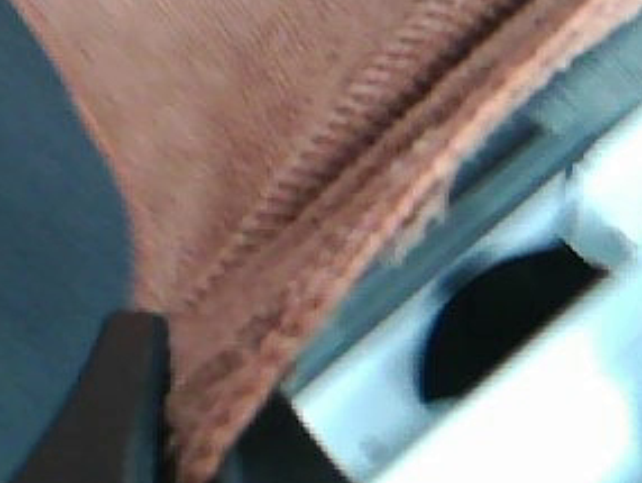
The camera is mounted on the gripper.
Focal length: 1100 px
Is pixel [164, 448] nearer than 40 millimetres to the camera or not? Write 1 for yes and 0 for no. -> 0
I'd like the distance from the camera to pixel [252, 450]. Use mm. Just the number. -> 91
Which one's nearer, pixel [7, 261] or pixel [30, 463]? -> pixel [30, 463]
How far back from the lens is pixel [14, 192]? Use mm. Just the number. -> 332
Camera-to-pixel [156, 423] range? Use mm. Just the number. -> 97
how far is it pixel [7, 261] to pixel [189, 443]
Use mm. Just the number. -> 254
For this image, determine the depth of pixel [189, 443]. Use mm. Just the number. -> 94
